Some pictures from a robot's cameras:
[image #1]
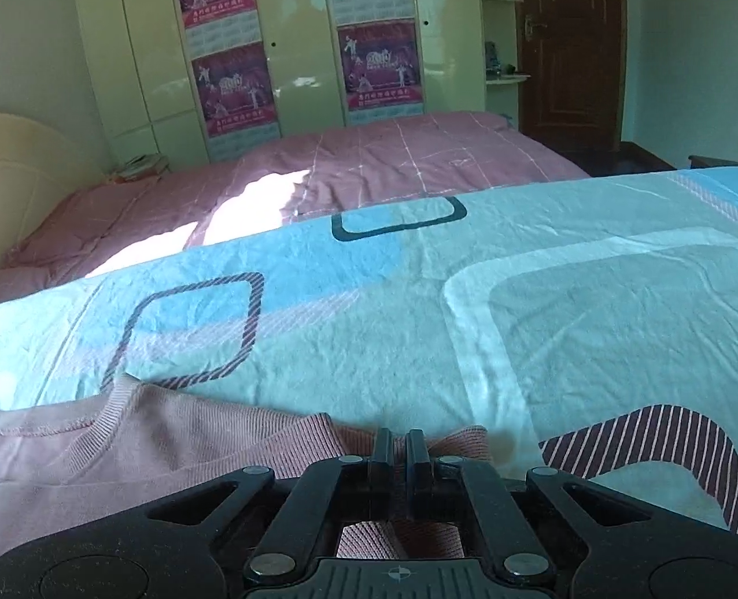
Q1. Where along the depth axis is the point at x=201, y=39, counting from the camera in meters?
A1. 1.81

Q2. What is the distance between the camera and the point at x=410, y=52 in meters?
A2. 1.96

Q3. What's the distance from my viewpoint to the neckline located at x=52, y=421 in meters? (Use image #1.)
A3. 0.21

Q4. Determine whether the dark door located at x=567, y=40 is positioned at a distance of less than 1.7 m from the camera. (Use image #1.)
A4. No.

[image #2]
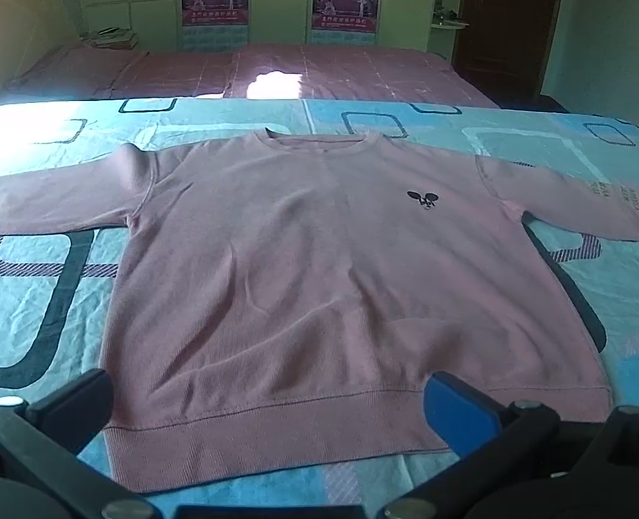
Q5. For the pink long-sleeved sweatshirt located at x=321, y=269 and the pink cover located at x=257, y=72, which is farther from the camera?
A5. pink cover

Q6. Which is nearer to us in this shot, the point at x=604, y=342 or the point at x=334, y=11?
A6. point at x=604, y=342

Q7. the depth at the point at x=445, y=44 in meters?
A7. 3.05

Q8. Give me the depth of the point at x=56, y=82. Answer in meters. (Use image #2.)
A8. 1.64

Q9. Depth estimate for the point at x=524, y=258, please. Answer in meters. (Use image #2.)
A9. 0.56

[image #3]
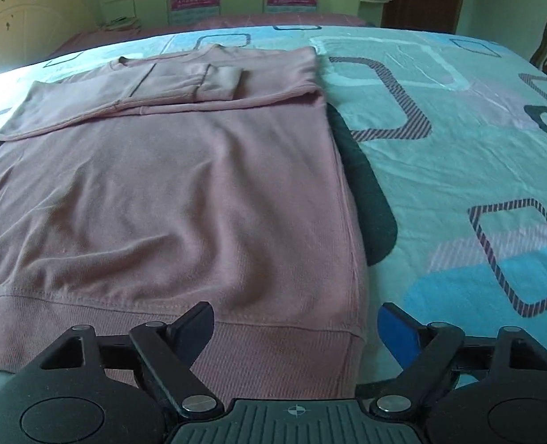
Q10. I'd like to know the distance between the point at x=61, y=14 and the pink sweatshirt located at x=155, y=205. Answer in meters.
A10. 2.24

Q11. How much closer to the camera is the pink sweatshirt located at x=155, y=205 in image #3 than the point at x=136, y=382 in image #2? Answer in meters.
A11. 0.12

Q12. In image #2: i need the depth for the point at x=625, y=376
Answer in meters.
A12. 0.42

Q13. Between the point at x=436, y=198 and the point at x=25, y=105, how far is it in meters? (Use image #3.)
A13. 0.63

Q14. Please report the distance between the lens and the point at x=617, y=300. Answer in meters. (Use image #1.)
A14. 0.21

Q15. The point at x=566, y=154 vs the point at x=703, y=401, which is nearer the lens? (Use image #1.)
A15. point at x=703, y=401

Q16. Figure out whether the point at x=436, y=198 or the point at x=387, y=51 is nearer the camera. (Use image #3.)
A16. point at x=436, y=198

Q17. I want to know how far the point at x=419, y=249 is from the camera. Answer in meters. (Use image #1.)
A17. 0.29

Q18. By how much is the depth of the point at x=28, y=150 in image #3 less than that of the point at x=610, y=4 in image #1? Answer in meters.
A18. 1.78

